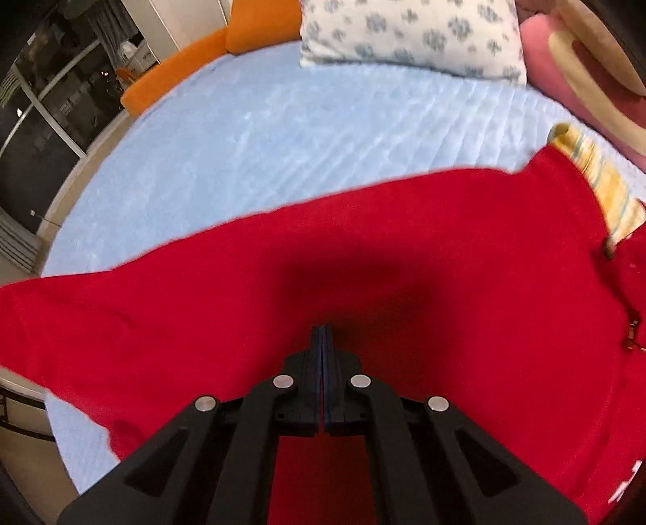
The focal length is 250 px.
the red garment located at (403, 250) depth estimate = 13.3 cm.
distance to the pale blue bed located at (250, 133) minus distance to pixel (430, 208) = 11.5 cm.
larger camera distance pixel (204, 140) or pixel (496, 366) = Pixel (204, 140).
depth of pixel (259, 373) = 12.8 cm.
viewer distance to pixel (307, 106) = 25.3 cm.
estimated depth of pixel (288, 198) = 18.9 cm.
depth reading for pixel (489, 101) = 19.2 cm.
